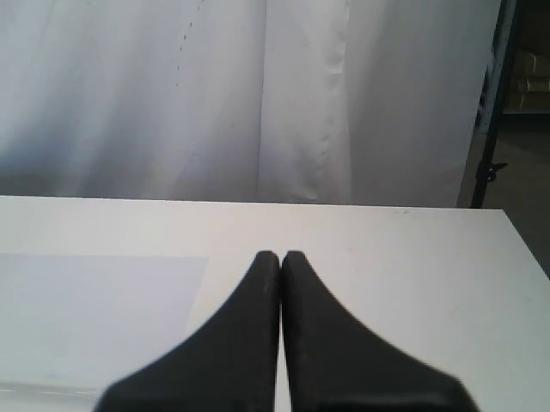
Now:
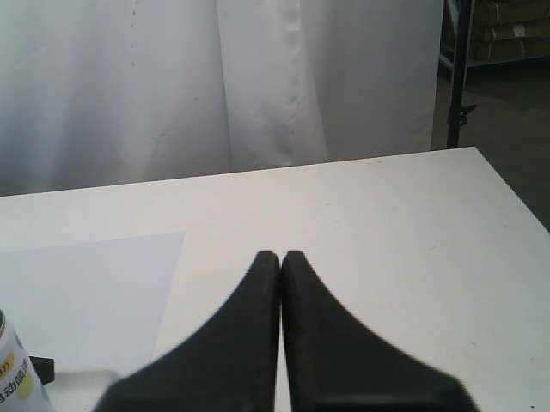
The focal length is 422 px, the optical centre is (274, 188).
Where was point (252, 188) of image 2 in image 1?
[276, 222]
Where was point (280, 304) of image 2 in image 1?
on the gripper
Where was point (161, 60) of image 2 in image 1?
[203, 85]
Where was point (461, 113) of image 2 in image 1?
[491, 170]
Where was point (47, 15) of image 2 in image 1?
[103, 31]
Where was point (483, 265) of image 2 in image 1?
[501, 338]
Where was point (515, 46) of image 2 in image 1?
[547, 99]
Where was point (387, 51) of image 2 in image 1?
[423, 100]
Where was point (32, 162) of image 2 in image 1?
[66, 165]
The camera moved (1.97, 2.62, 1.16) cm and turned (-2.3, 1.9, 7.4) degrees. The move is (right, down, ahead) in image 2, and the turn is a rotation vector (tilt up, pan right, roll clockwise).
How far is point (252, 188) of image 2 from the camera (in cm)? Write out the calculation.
In image 1: (276, 222)
Lens distortion: small
Without the rotation = (276, 222) rotated by (2.3, -1.9, -7.4) degrees = (265, 205)
Parallax in y = 205 - 188 = 17 px
Pixels from centre = 205 - 188 = 17 px
Depth = (focal length * move down - pixels from centre * move ahead) / parallax = (422 * 2.62 - 17 * 1.16) / 17 = (1105.64 - 19.72) / 17 = 1085.92 / 17 = 63.9 cm
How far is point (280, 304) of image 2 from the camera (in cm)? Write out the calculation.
In image 1: it moves with the camera, so can't triangulate
Estimated depth: about 10.2 cm
